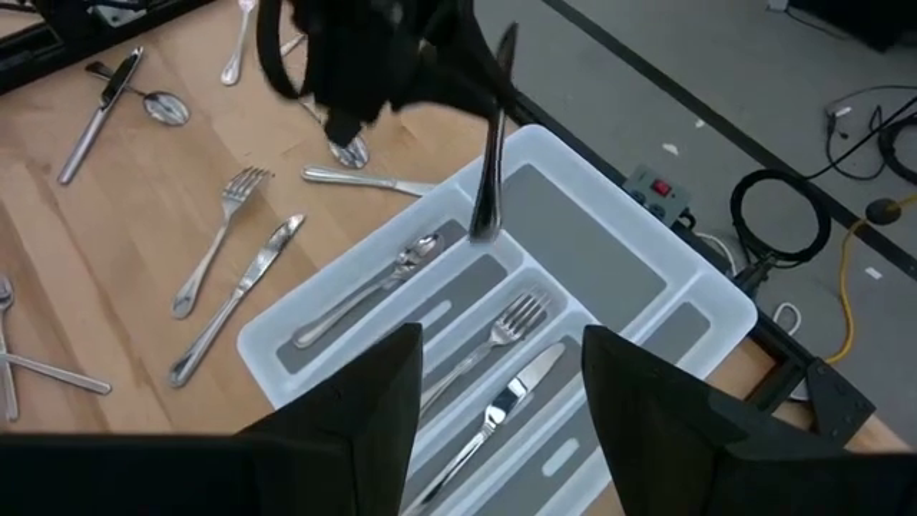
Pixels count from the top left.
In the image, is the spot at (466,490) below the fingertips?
yes
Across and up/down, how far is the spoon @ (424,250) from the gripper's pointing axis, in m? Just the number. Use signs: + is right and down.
[-0.049, 0.103]
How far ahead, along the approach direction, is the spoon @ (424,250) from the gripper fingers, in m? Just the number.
0.357
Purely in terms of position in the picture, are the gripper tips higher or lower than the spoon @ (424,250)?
lower
